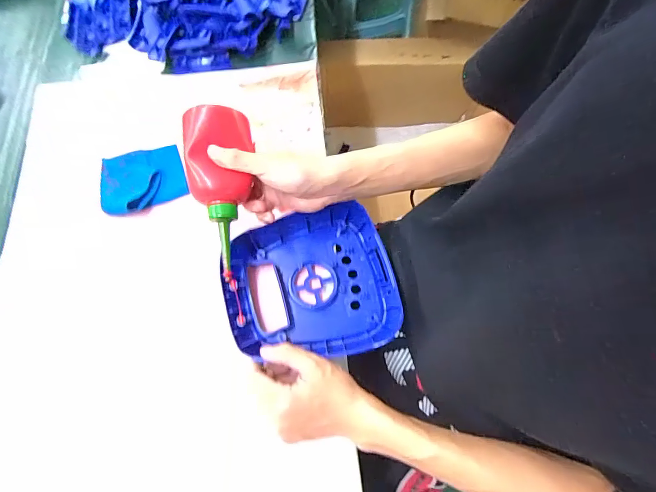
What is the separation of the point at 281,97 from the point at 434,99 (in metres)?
0.899

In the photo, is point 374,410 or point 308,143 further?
point 308,143

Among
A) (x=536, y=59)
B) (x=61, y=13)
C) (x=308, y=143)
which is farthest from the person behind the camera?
(x=61, y=13)

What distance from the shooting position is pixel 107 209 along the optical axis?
1.456 feet

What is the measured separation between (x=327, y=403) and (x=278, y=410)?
0.045 meters

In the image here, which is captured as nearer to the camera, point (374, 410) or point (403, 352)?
point (374, 410)

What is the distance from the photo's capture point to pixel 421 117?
1327 millimetres

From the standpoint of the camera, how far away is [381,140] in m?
1.372

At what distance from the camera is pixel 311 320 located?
1.325ft

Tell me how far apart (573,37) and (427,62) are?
972mm

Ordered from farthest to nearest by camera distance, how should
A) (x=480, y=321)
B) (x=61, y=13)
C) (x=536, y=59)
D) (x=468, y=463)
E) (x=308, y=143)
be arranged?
(x=61, y=13), (x=308, y=143), (x=480, y=321), (x=468, y=463), (x=536, y=59)

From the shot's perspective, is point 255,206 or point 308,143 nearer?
point 255,206

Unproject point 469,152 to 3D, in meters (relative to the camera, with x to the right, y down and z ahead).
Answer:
(0.151, -0.100, 0.386)

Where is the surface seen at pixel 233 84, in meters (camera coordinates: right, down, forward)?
(-0.136, -0.232, 0.518)

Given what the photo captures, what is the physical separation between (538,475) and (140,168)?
53.9 centimetres

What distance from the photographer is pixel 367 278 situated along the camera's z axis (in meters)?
0.418

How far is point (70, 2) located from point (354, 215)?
57.1cm

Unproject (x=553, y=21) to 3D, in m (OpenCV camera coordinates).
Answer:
(0.161, -0.160, 0.258)

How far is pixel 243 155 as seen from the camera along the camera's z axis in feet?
1.153

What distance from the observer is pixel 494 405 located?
360 mm

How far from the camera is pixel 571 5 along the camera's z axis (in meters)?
0.240

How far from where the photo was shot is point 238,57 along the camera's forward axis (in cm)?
52.7

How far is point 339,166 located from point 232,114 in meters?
0.118
